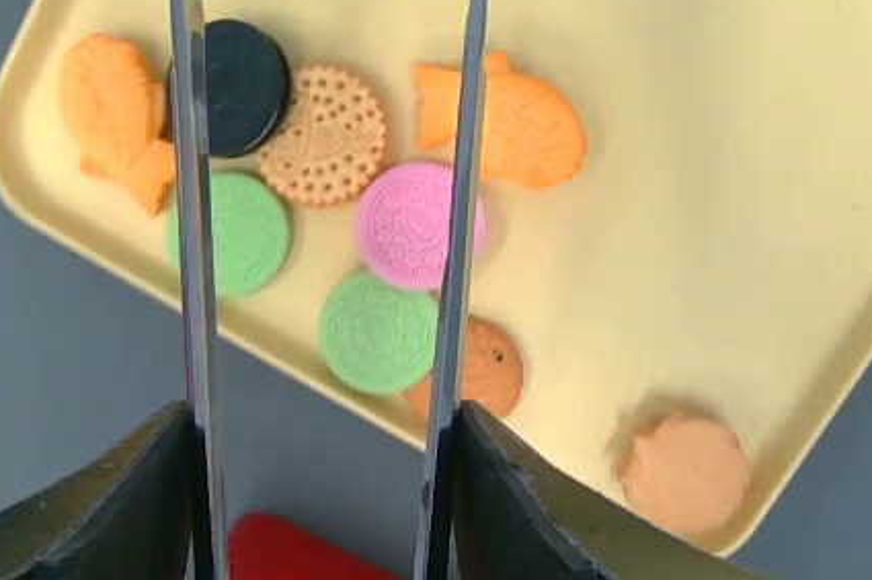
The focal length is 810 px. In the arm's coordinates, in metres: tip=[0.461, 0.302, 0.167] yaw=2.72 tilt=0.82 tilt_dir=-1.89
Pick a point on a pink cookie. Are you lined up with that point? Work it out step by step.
Pink cookie: pixel (405, 214)
Where the gripper would land, going straight down: (367, 343)
Gap right in the image: about 0.013 m
Gap up in the image: about 0.044 m
Image right, in the arm's axes = (cos(yaw), sin(yaw)) = (cos(2.72), sin(2.72)) = (-0.912, 0.409)
Image up, in the arm's axes = (-sin(yaw), cos(yaw)) = (-0.409, -0.912)
Move = gap right * image right + gap up * image up = 0.013 * (-0.912, 0.409) + 0.044 * (-0.409, -0.912) = (-0.030, -0.035) m
Goal = tip + move = (0.461, 0.302) + (-0.030, -0.035) = (0.431, 0.267) m
Distance to move = sqrt((-0.030)^2 + (-0.035)^2) = 0.046 m
Lined up (within 0.02 m)? 0.046 >= 0.02, so no
